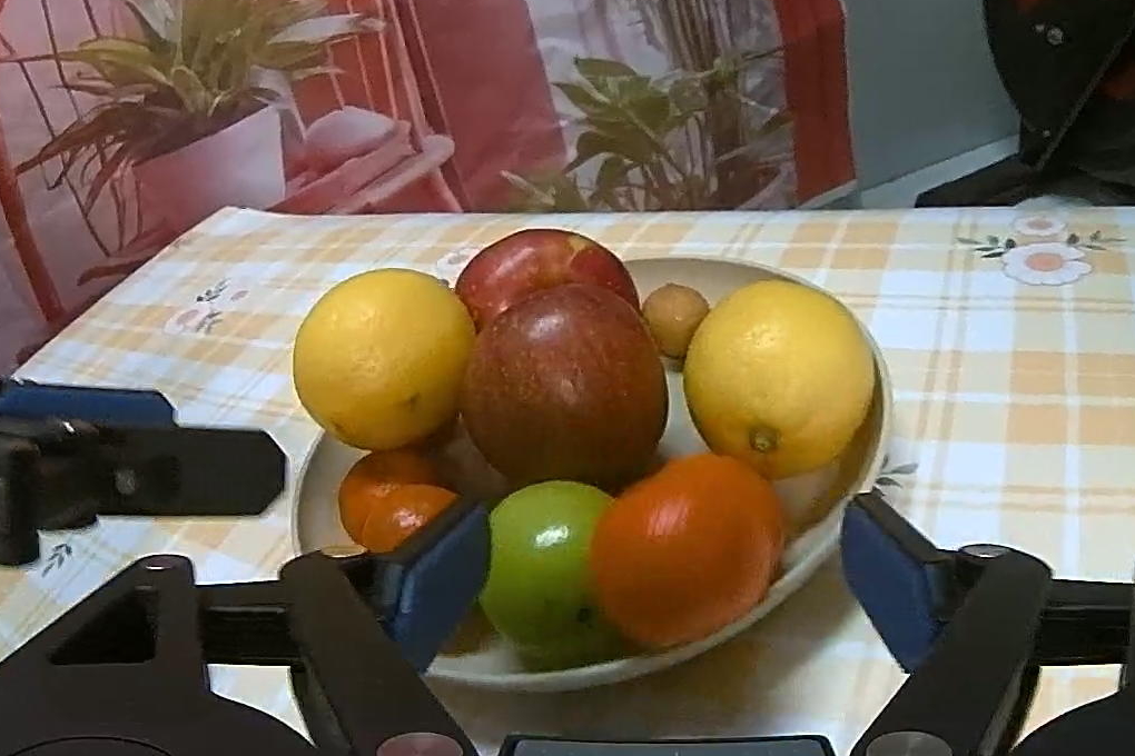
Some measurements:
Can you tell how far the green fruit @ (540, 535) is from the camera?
around 19.7 cm
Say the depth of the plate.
around 23.4 cm
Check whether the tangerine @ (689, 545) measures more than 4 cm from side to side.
yes
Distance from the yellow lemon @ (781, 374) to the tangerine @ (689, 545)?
around 6.2 cm
